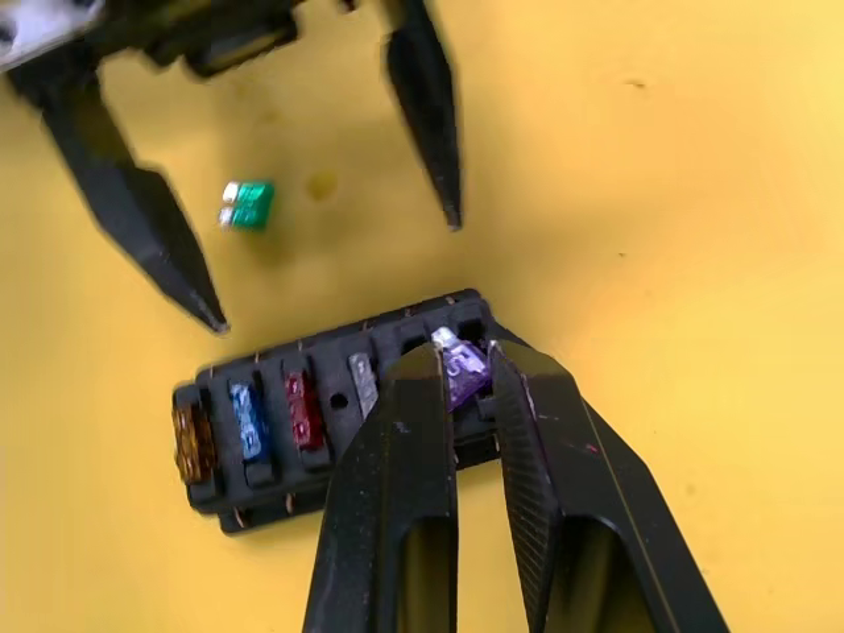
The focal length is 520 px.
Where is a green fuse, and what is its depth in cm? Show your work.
Location: (247, 201)
Edges: (225, 201), (269, 206)
Size in pixels = √((269 − 225)² + (206 − 201)²) = 44 px
Physical size ≈ 1.6 cm
Depth = focal length × physical size ÷ size in pixels = 520 × 1.6 ÷ 44 = 18.9 cm
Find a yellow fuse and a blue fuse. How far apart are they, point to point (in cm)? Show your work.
Yellow fuse: pixel (194, 441), depth ≈ 13.2 cm
Blue fuse: pixel (241, 392), depth ≈ 13.3 cm
Difference in the image plane ≈ 1.7 cm
Depth difference = 13.3 − 13.2 = 0.1 cm
Total distance = √(difference in the image plane² + depth difference²) = √(1.7² + 0.1²) = 1.7 cm
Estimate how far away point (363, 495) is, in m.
0.063
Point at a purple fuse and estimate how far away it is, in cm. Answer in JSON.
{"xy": [467, 369], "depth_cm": 13.3}
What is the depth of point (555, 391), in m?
0.076
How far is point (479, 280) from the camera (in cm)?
16.7
